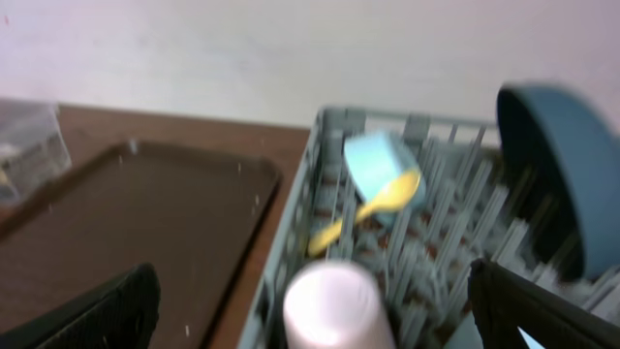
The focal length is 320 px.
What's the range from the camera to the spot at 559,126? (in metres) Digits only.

0.247

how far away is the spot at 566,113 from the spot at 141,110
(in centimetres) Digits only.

70.7

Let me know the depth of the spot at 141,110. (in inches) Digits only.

26.4

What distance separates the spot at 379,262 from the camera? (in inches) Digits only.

13.6

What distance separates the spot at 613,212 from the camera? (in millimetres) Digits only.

230

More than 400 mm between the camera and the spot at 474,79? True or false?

True.

